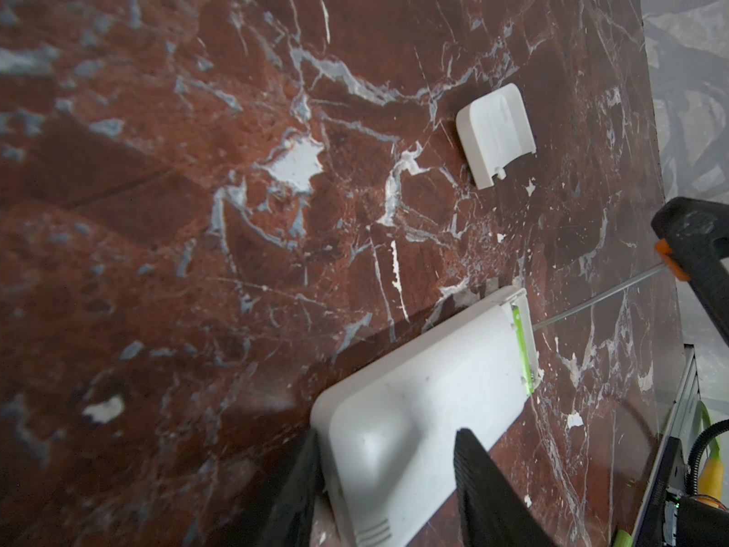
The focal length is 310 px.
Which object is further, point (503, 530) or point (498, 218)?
point (498, 218)

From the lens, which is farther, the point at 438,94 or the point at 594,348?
the point at 594,348

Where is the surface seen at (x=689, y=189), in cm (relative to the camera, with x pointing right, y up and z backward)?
(49.8, 11.9, -43.1)

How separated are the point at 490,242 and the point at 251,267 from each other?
0.123 metres

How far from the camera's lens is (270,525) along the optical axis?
0.205 feet

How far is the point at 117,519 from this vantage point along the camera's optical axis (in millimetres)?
74

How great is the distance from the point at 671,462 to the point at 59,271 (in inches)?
20.59

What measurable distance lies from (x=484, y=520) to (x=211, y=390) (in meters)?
0.073

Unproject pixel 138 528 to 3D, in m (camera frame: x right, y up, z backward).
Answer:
(-0.052, -0.056, -0.076)

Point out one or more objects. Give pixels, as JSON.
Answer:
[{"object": "screwdriver", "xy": [603, 295]}]

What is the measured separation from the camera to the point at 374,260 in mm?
118

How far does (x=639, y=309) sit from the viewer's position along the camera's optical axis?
0.315 meters

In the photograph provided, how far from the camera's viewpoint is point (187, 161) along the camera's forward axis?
0.085m

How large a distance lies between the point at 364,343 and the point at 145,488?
6.8 centimetres

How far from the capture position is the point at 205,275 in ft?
0.283

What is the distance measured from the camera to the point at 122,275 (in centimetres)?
7.7

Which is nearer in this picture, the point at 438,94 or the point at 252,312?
the point at 252,312

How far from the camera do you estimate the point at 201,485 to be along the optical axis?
0.083m
